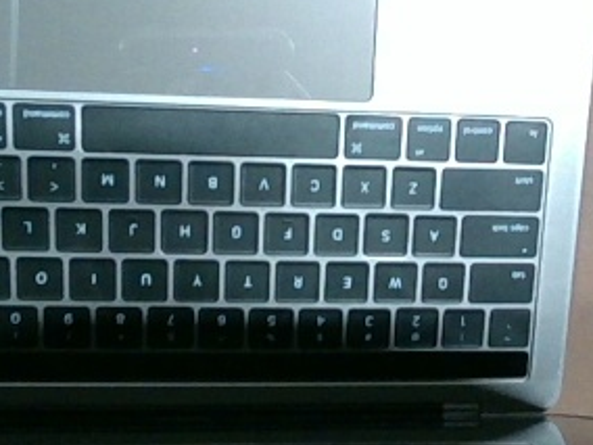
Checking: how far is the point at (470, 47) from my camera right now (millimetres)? 296
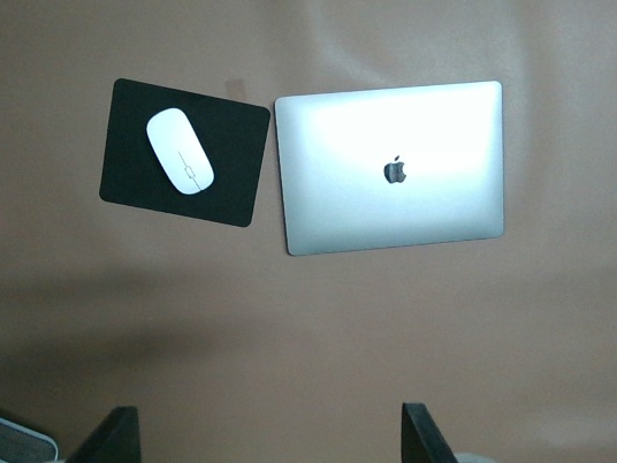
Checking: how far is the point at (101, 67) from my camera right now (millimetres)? 574
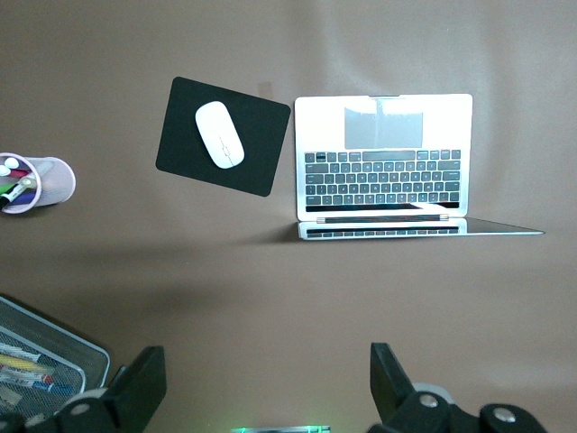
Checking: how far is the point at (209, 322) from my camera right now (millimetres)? 651
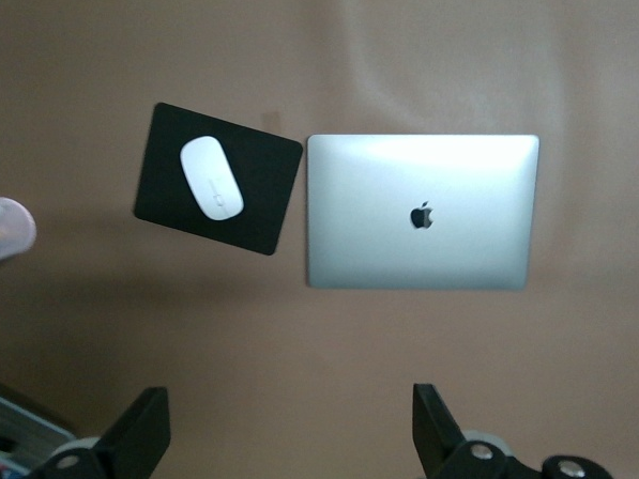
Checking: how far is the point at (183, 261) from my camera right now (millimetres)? 588
